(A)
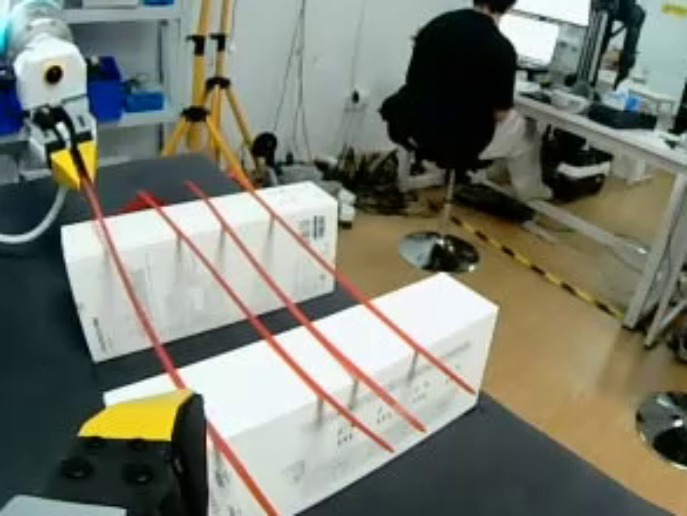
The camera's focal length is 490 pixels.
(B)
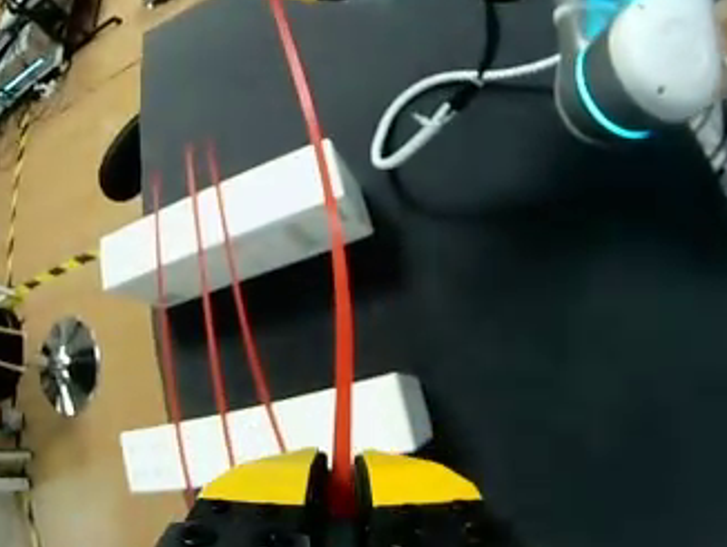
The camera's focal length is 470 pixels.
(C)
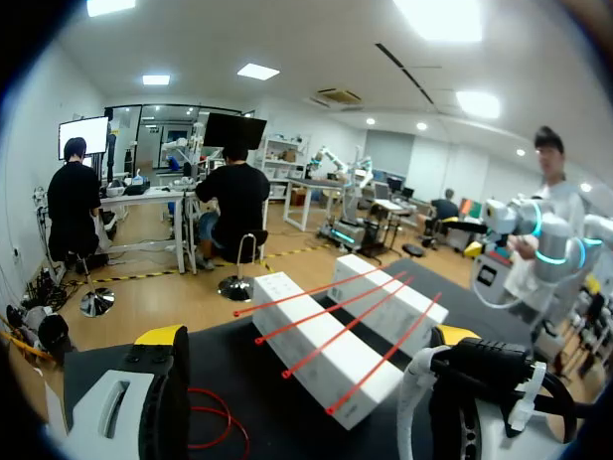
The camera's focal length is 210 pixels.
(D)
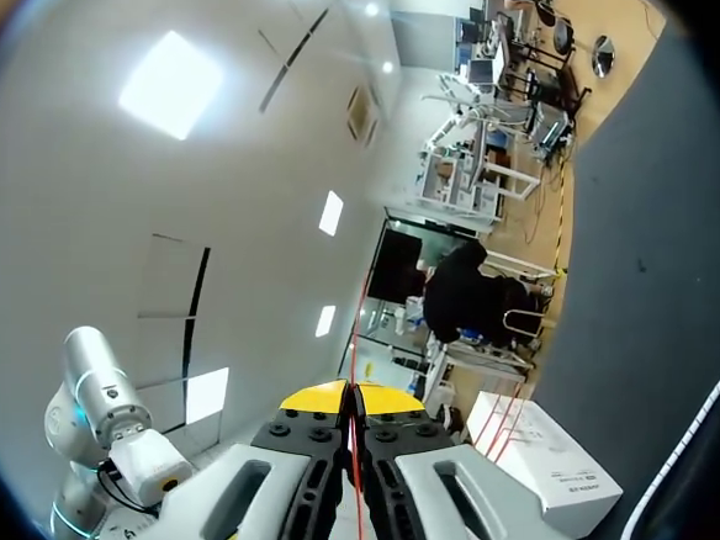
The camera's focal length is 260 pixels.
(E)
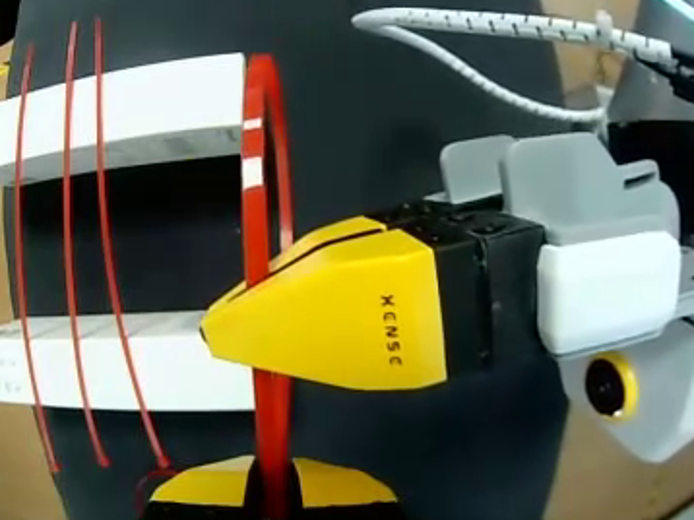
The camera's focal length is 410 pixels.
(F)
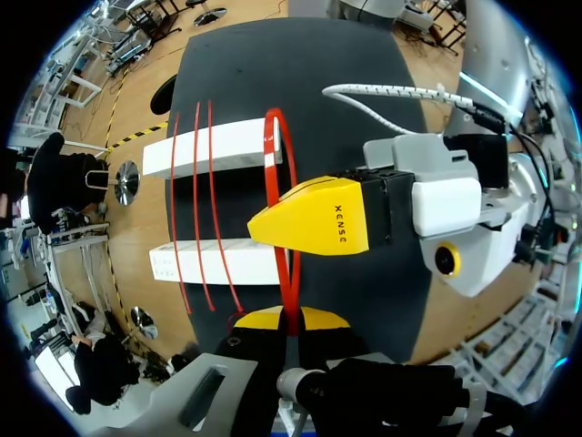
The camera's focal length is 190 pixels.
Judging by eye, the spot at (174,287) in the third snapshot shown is 1.48 m from the camera.
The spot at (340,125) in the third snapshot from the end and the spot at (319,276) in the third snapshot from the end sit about 2.30 m from each other.
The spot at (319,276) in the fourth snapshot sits 4.04 m from the camera.
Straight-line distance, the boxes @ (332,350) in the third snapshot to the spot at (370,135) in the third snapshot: 6.41 m.
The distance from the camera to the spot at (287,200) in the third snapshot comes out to 3.63 m.
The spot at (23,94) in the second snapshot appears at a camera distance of 2.06 m.
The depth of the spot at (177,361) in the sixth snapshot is 1.05 m.
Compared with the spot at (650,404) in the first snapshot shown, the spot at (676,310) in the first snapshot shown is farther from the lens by 0.43 m.
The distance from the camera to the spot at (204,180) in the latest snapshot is 0.40 m.
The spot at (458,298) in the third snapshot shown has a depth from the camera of 0.58 m.
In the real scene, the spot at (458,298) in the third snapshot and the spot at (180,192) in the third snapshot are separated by 1.87 m, point to point.
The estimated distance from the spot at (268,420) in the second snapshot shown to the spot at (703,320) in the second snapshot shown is 0.43 m.
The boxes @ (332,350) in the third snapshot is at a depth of 0.23 m.
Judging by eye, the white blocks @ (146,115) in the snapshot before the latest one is 0.27 m from the camera.
